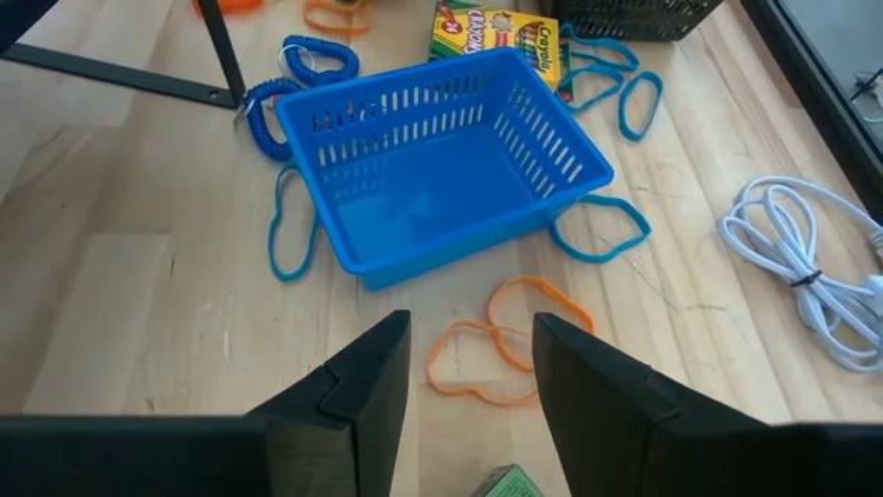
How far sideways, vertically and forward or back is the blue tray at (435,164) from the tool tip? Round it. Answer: Left 1 cm, then up 0 cm, then forward 20 cm.
